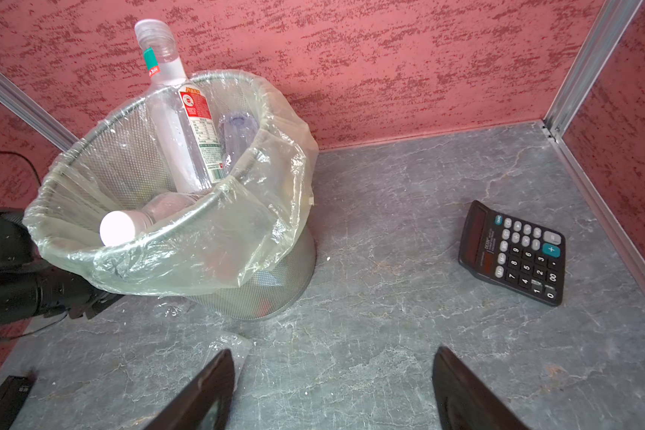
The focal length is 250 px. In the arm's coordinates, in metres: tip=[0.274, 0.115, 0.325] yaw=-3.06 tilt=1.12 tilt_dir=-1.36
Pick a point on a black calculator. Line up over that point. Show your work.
Black calculator: at (512, 252)
Where the gripper would land: (386, 407)
Error right in the image ≈ 0.215 m
Error up in the image ≈ 0.184 m
Image right, in the arm's axes = (cos(yaw), sin(yaw)) = (cos(-3.06), sin(-3.06)) = (-0.997, -0.082)
Image up, in the arm's axes = (-sin(yaw), cos(yaw)) = (0.082, -0.997)
Move = error right × image right + error up × image up = 0.215 × (-0.997, -0.082) + 0.184 × (0.082, -0.997) = (-0.199, -0.201) m
New position = tip + move = (0.274, 0.115) + (-0.199, -0.201) = (0.075, -0.086) m
Distance to move = √((-0.199)² + (-0.201)²) = 0.283 m
Lined up already (within 0.02 m)? 0.283 ≥ 0.02, so no
